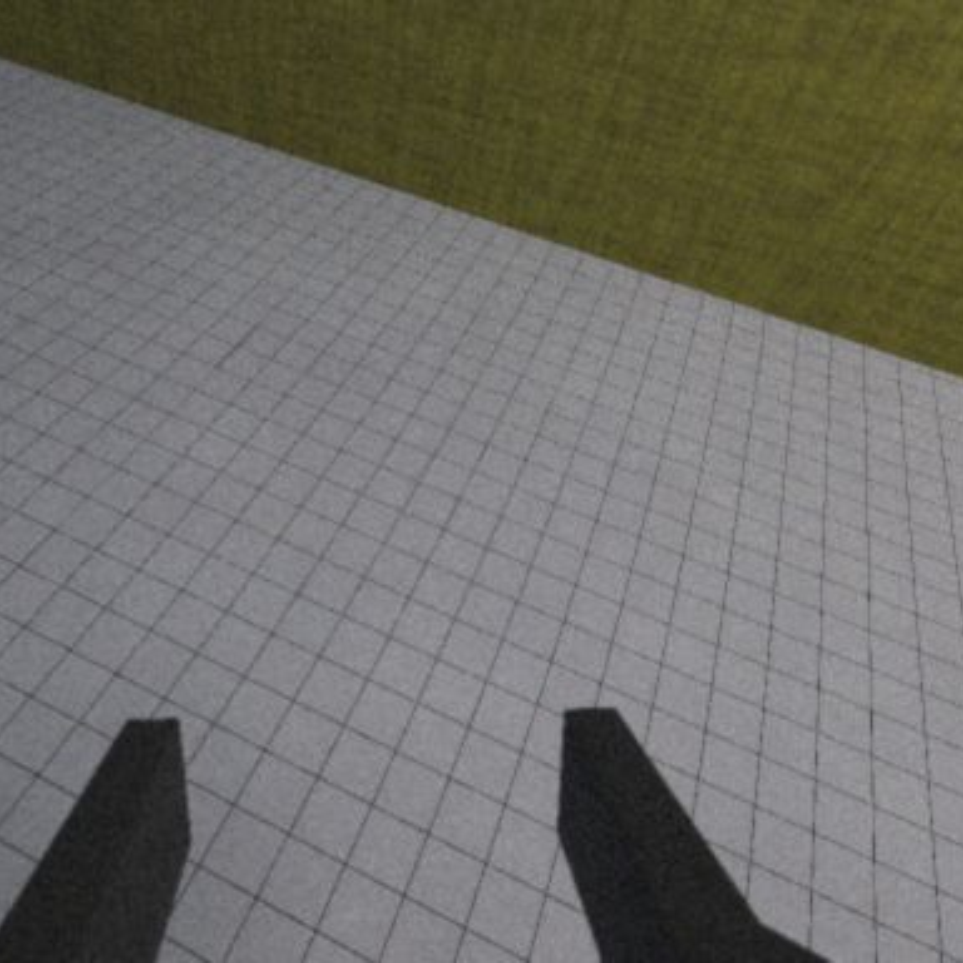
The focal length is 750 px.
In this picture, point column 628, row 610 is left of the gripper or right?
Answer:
right
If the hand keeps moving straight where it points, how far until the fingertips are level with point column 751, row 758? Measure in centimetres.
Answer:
6.1
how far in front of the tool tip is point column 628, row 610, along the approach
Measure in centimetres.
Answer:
9.3
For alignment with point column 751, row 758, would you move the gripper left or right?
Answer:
right
